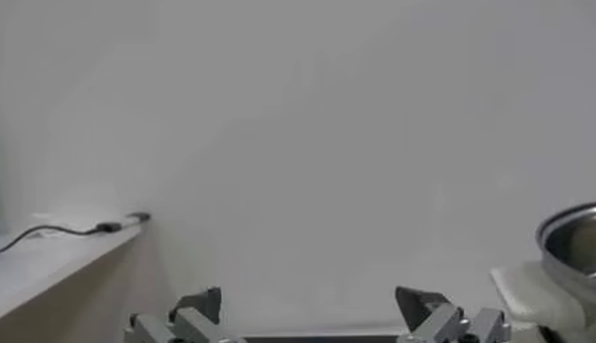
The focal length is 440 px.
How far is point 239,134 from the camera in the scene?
0.670 meters

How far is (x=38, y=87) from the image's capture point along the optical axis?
0.711m

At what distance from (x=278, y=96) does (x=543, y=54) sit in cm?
36.4

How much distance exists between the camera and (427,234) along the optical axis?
648mm

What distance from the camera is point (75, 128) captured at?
2.327 ft

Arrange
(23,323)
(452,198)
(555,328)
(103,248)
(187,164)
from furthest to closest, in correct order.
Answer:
1. (23,323)
2. (187,164)
3. (452,198)
4. (103,248)
5. (555,328)

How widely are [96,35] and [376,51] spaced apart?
0.432 m

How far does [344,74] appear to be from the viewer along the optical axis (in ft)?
2.086

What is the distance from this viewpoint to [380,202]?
652 millimetres

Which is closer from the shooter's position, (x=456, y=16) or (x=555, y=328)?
(x=555, y=328)

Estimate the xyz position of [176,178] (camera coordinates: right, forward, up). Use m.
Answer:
(-0.193, 0.693, -0.011)

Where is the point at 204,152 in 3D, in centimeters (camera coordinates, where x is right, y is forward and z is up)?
(-14.6, 68.1, 2.8)

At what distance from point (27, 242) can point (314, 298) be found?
0.447 m

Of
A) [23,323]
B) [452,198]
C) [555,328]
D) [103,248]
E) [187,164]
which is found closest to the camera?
[555,328]

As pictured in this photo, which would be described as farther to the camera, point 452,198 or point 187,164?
point 187,164

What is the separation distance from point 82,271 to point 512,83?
0.738 meters

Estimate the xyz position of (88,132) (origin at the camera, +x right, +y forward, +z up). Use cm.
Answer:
(-34.2, 70.6, 6.3)

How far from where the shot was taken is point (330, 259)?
0.674 m

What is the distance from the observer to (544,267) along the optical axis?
33.5 centimetres

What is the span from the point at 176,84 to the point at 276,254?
0.998ft

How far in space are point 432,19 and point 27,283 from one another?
59.4 centimetres

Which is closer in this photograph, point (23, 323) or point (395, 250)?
point (395, 250)

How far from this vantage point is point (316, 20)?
2.075 feet
